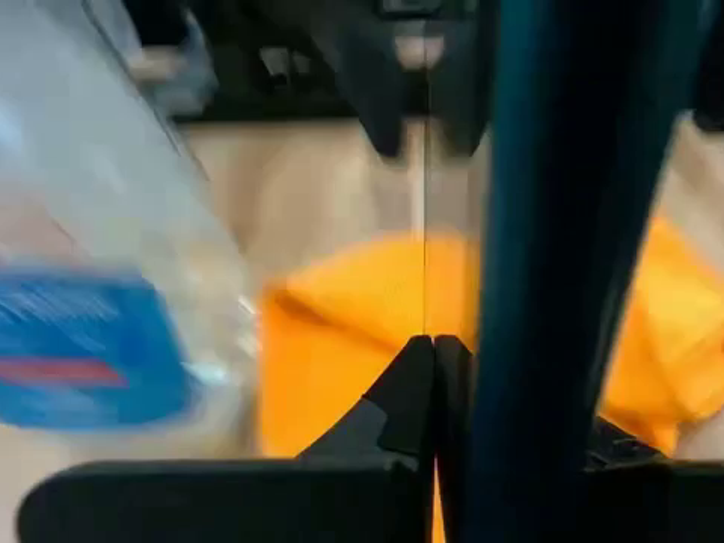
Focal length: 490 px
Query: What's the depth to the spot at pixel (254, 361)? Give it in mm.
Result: That's 237 mm.
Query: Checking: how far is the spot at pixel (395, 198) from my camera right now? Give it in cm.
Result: 32.8 cm.
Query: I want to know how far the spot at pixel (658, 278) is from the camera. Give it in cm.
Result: The camera is 21.4 cm from the spot at pixel (658, 278).
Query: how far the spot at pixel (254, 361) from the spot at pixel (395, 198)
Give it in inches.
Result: 5.9 in
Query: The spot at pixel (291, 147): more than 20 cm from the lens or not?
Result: Yes
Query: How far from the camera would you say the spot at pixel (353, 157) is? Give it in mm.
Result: I'd estimate 374 mm.
